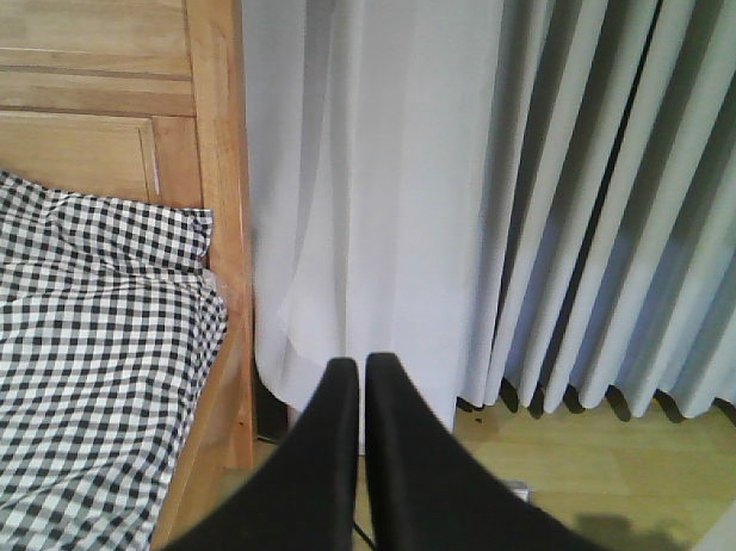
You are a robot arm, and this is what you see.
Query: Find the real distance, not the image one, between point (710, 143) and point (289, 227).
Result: about 822 mm
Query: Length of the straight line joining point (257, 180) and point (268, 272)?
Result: about 172 mm
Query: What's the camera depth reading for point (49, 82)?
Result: about 838 mm
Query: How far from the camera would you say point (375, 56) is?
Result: about 896 mm
